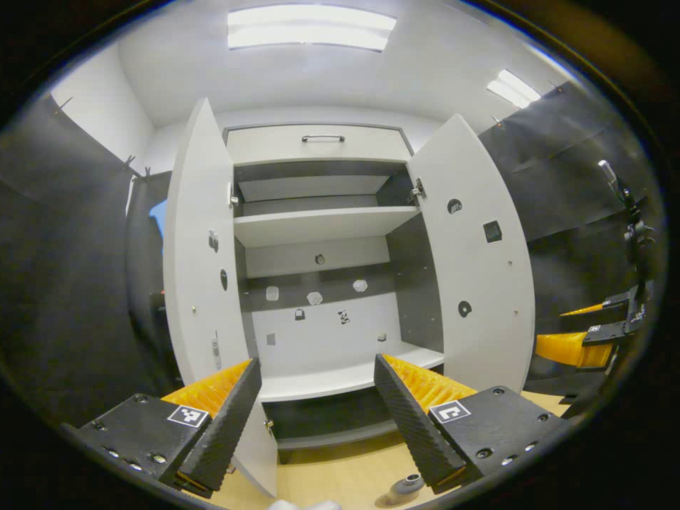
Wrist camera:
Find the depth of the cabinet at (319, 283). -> 28.1 in.
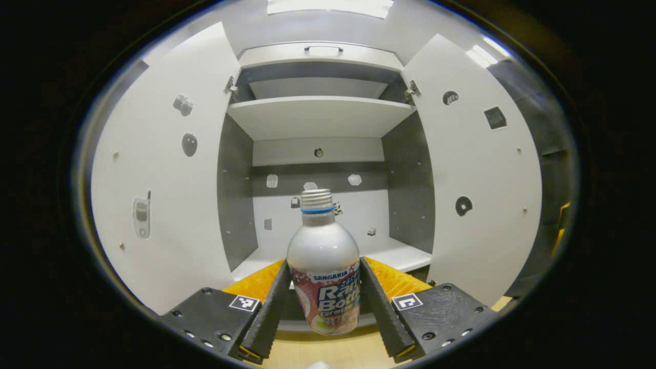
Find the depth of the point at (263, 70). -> 12.7 in.
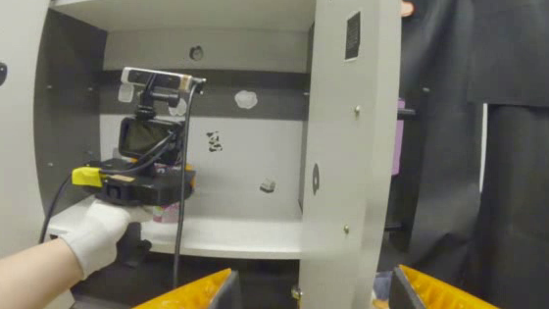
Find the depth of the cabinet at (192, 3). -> 19.2 in.
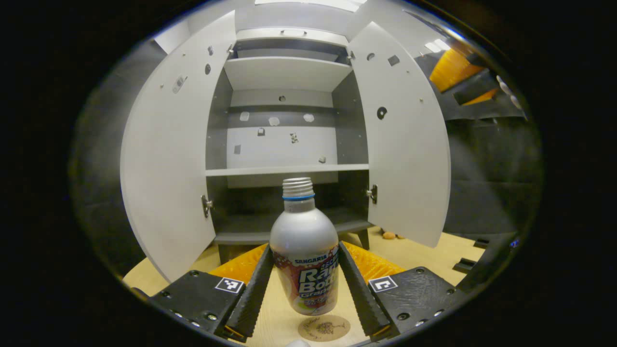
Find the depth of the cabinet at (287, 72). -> 19.0 in.
